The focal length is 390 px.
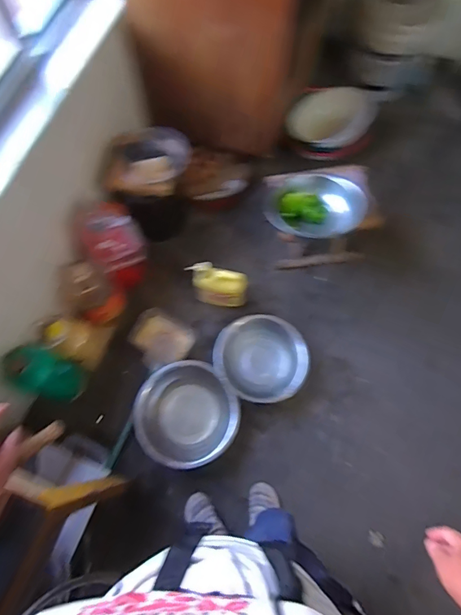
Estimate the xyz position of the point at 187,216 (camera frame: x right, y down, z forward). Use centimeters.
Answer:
(-14.6, -31.0, 130.6)

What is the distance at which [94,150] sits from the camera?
40.84 inches

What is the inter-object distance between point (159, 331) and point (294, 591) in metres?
1.017

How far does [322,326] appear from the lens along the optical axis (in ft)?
4.617

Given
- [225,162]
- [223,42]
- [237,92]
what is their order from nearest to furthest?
[223,42] → [237,92] → [225,162]

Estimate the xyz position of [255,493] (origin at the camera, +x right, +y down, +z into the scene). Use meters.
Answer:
(0.071, 0.534, 1.187)

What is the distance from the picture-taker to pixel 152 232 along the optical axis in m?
1.284

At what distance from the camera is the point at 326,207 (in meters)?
1.207

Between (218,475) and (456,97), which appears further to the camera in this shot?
(456,97)

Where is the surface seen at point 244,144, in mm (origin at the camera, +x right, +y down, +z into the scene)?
(47, -588, 1386)

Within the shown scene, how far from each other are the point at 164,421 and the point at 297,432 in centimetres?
41.6

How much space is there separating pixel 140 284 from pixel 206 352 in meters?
0.323

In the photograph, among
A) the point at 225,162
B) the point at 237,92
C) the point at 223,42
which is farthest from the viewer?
the point at 225,162

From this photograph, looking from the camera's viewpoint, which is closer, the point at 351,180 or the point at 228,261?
the point at 351,180

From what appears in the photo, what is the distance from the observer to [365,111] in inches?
56.27

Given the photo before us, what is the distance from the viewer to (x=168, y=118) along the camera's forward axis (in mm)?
1269

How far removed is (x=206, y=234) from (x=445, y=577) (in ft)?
3.622

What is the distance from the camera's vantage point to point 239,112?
131.1 centimetres

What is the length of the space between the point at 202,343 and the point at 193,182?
59.0 centimetres

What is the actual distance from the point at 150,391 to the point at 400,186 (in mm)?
1185

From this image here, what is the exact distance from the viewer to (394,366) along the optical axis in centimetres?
132.9

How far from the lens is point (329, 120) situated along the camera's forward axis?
1.439 m

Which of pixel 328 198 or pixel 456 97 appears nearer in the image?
pixel 328 198
